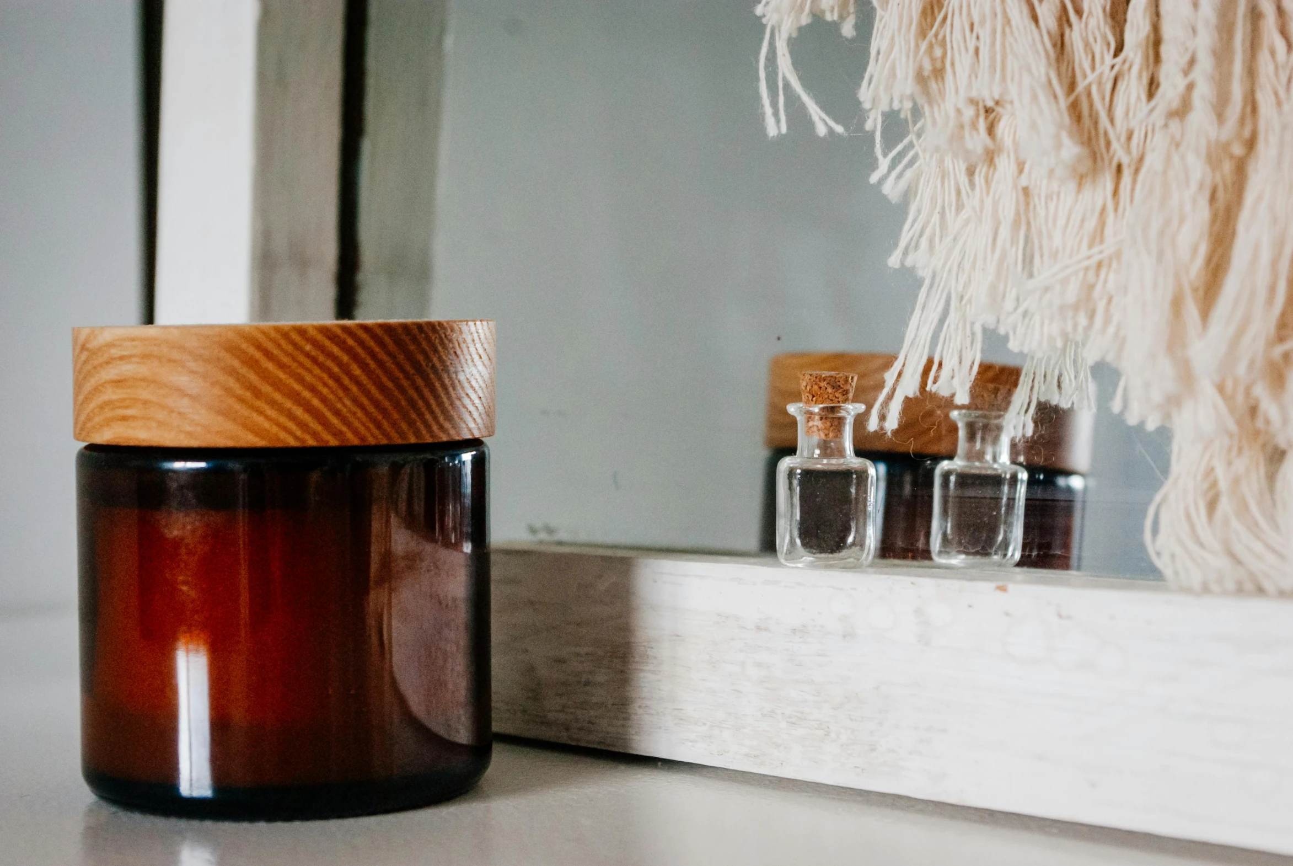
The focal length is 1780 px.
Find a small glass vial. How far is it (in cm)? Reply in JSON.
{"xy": [826, 481], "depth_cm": 33.3}
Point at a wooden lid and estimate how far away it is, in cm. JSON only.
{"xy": [282, 383], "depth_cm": 28.3}
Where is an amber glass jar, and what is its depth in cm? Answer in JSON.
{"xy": [285, 566], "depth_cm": 28.3}
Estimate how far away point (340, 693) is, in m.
0.285
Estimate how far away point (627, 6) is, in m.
0.386
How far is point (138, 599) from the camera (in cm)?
28.7
